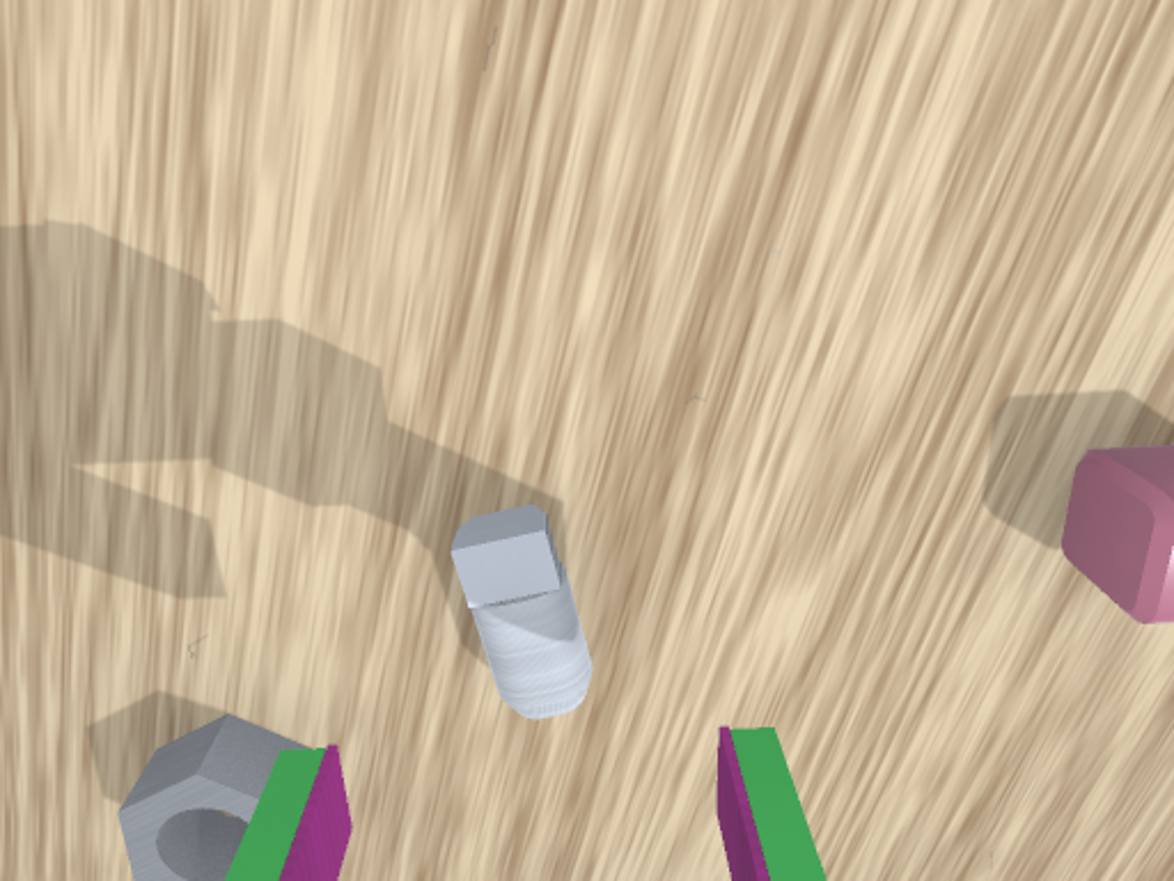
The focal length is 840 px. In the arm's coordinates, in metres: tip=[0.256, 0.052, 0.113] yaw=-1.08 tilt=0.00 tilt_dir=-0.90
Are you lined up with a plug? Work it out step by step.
Plug: at (523, 611)
Spot straight below the gripper: (536, 667)
Error right in the picture ≈ -0.001 m
Error up in the picture ≈ 0.014 m
Picture right, in the arm's axes = (cos(yaw), sin(yaw)) = (cos(-1.08), sin(-1.08)) = (0.471, -0.882)
Picture up, in the arm's axes = (-sin(yaw), cos(yaw)) = (0.882, 0.471)
Move = error right · picture right + error up · picture up = -0.001 · (0.471, -0.882) + 0.014 · (0.882, 0.471) = (0.012, 0.007) m
Goal = tip + move = (0.256, 0.052) + (0.012, 0.007) = (0.268, 0.059) m
Length of the move = √(0.012² + 0.007²) = 0.014 m
Lined up (within 0.02 m)? 0.014 < 0.02, so yes
